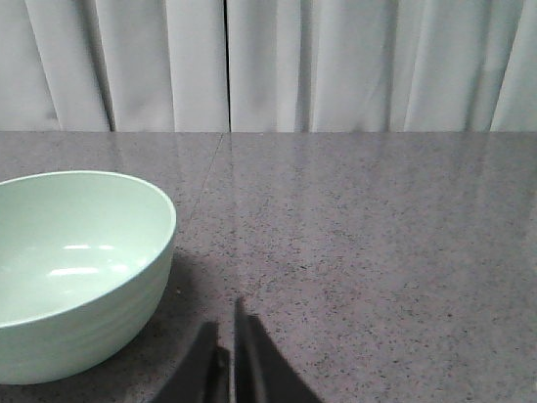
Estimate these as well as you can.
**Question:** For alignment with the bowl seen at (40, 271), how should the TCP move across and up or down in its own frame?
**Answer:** left by 16.4 cm; down by 11.8 cm

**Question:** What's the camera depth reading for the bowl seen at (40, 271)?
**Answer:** roughly 42.6 cm

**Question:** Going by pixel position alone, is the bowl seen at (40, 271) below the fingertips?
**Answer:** no

